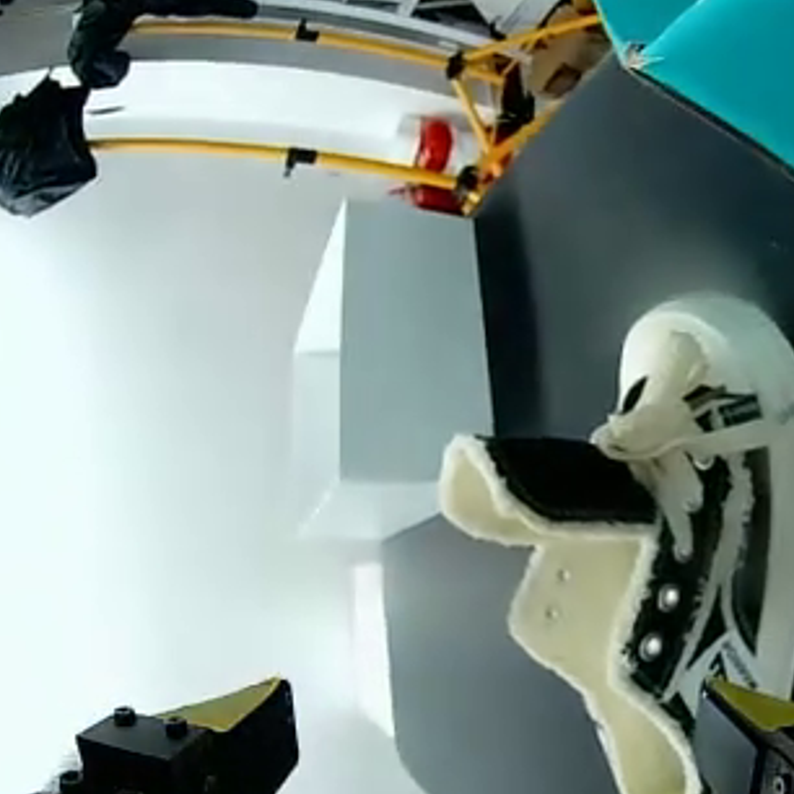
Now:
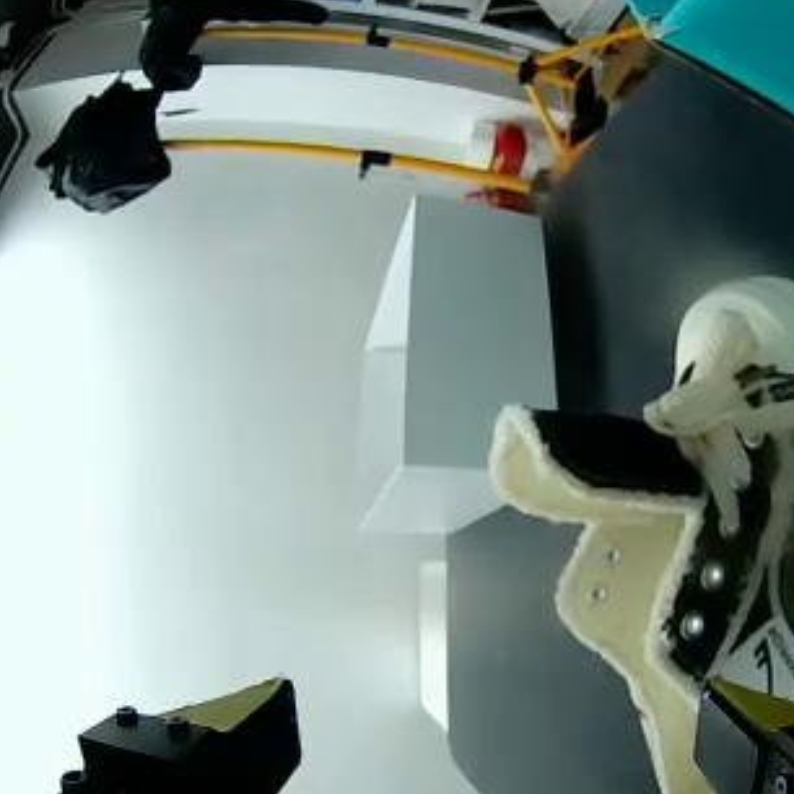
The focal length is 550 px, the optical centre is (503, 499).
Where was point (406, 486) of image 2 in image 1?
[341, 494]
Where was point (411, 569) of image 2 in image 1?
[343, 572]
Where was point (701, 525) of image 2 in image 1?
[657, 551]
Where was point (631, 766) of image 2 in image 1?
[586, 769]
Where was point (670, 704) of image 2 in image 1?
[628, 717]
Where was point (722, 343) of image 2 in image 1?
[673, 366]
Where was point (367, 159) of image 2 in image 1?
[292, 157]
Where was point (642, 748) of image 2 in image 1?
[599, 757]
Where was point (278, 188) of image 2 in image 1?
[204, 187]
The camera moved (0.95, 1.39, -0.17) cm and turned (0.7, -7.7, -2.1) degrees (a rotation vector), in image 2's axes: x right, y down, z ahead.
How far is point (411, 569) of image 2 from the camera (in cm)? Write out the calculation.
In image 1: (343, 572)
Lens distortion: small
With the camera's turn undone = (343, 572) rotated by (-0.7, 7.7, 2.1) degrees = (418, 572)
Shift in x = 418 - 411 = 7 px, too small to triangulate
Depth by eye ≈ 166.0 cm
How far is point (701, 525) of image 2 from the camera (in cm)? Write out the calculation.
In image 1: (657, 551)
Lens distortion: too large to triangulate
Depth by eye ≈ 18.1 cm
